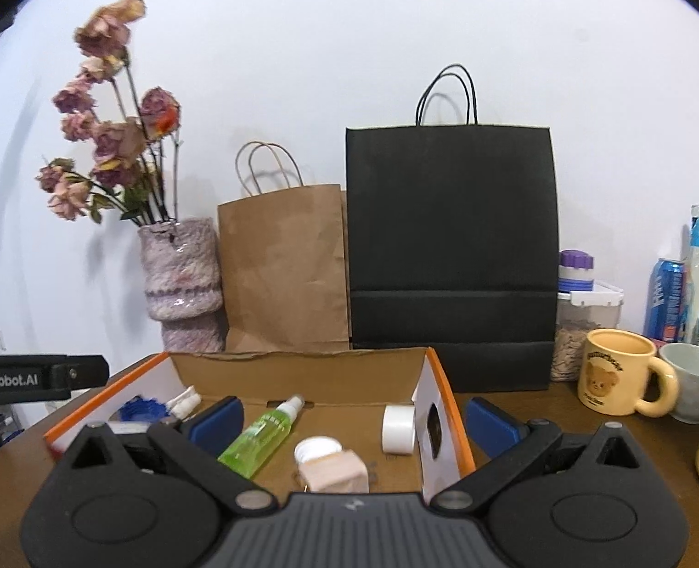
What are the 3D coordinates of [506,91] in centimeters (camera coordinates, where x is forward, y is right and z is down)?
(42.9, 23.8, -30.7)

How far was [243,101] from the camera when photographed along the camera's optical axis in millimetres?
513

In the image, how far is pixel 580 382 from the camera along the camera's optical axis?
33.4 cm

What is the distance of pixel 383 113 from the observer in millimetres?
474

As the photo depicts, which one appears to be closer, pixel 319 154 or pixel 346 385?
pixel 346 385

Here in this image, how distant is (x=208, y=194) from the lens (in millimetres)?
554

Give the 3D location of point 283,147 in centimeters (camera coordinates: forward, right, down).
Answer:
(48.8, -10.0, -21.0)

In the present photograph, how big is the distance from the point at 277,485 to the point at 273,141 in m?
0.489

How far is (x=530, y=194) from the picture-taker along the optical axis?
0.349 metres

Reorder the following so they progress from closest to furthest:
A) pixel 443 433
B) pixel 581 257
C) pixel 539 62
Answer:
pixel 443 433, pixel 581 257, pixel 539 62

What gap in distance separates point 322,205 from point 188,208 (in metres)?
0.275

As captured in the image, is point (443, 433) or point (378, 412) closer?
point (443, 433)

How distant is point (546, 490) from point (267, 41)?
67.1 cm

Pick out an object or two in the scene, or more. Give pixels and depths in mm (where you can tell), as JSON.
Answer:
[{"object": "black paper bag", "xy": [452, 245], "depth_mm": 380}, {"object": "yellow bear mug", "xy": [617, 378], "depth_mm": 278}, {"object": "white cap", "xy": [399, 429], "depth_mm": 268}, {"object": "grey cup", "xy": [695, 383]}, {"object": "brown paper bag", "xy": [283, 268], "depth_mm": 476}, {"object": "green bottle", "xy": [258, 435], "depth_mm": 275}]

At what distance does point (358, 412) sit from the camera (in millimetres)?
366

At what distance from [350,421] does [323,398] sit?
1.99 inches

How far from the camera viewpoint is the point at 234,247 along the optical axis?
50.7cm

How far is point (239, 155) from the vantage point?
53.0 cm
